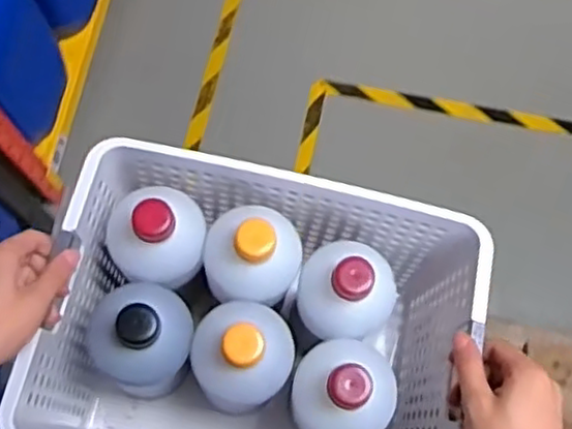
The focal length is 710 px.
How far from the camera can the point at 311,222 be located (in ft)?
2.242

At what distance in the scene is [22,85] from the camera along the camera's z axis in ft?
4.456

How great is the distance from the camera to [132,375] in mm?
564

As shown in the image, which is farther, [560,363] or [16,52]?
[16,52]

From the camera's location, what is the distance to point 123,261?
1.952 feet

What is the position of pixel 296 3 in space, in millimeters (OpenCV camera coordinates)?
(27, -537, 1804)

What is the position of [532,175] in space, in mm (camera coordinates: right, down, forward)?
(552, -88, 1588)

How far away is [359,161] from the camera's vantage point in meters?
1.674

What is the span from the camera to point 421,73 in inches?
74.52

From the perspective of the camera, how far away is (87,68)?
163.7cm

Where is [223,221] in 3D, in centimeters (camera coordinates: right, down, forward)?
(-5.3, 0.6, 60.7)

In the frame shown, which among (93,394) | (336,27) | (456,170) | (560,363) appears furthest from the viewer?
(336,27)

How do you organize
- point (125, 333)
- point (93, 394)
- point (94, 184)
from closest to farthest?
point (125, 333), point (94, 184), point (93, 394)

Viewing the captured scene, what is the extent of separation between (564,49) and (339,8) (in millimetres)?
594

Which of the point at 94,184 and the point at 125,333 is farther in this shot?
the point at 94,184

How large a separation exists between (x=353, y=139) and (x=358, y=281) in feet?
3.802

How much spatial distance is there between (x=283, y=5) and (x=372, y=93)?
1.070ft

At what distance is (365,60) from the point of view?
6.150 ft

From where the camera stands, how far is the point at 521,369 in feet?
1.709

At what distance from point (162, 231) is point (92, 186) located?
7.7cm

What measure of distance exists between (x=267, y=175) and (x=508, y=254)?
1080 millimetres

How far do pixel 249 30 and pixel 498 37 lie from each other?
0.654m

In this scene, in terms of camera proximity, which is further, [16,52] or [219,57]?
[219,57]
